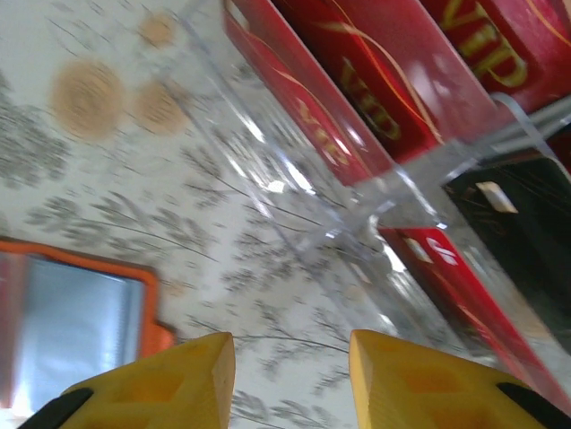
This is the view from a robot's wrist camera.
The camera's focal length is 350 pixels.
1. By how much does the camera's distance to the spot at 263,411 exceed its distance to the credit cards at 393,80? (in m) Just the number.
0.101
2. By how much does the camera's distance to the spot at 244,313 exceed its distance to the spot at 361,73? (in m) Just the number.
0.089
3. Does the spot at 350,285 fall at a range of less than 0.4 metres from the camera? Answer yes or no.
Yes.
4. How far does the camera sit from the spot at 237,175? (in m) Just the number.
0.183
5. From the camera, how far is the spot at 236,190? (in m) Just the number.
0.184
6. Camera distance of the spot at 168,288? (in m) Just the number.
0.195
